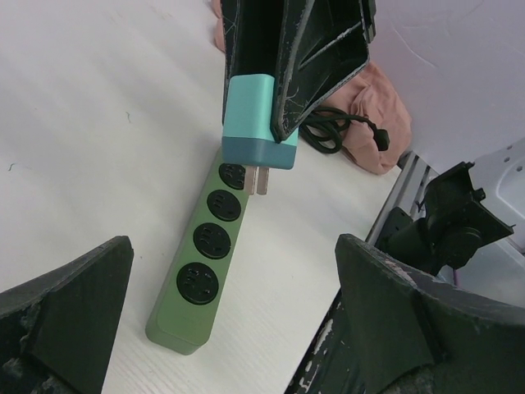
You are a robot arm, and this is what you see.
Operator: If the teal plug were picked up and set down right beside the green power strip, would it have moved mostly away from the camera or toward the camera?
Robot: away from the camera
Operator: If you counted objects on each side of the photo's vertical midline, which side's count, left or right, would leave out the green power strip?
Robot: right
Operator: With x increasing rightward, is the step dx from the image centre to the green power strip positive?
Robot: no
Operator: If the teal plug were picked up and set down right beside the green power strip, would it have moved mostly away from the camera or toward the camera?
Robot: away from the camera
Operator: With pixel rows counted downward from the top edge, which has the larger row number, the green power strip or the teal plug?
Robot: the green power strip
